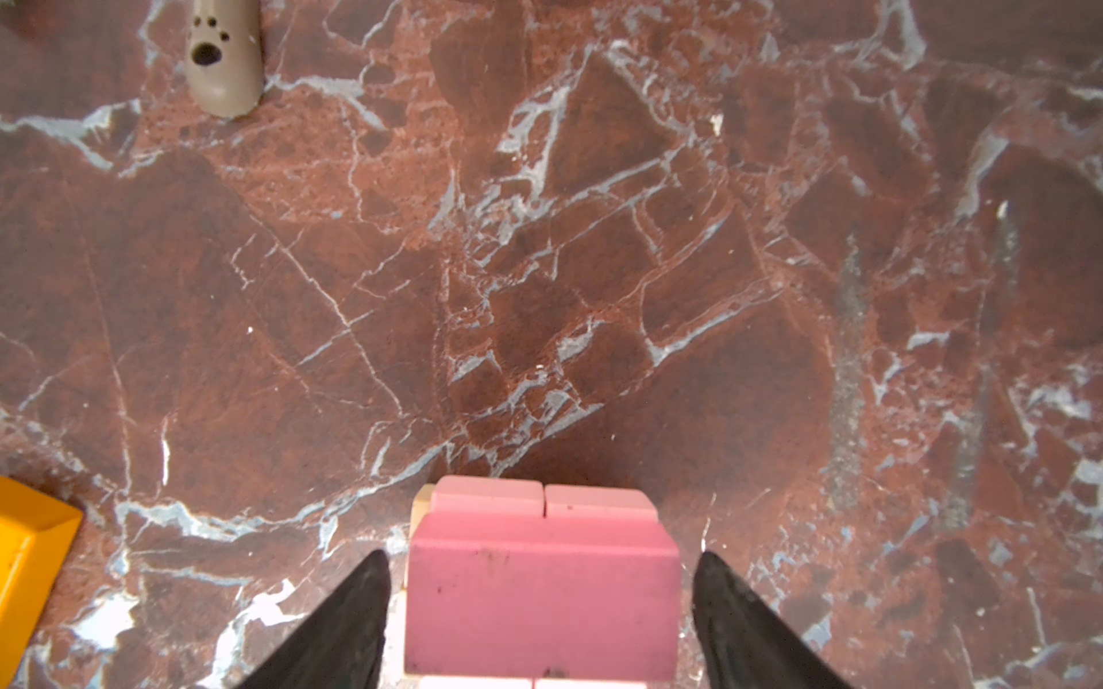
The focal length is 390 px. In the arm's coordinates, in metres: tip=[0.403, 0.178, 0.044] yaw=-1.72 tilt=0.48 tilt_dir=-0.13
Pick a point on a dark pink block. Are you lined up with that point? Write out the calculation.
Dark pink block: at (543, 596)
Going straight down, the gripper lands at: (533, 569)
Gap right in the picture: about 0.002 m
Gap up in the picture: about 0.000 m
Picture right, in the arm's axes = (cos(yaw), sin(yaw)) = (cos(-1.72), sin(-1.72)) = (-0.149, -0.989)
Picture up, in the arm's axes = (-sin(yaw), cos(yaw)) = (0.989, -0.149)
Move = gap right * picture right + gap up * picture up = 0.002 * (-0.149, -0.989) + 0.000 * (0.989, -0.149) = (0.000, -0.002) m
New position = tip + move = (0.403, 0.178) + (0.000, -0.002) = (0.403, 0.176) m
Distance to move = sqrt(0.000^2 + (-0.002)^2) = 0.002 m
Lined up (within 0.02 m)? 0.002 < 0.02, so yes
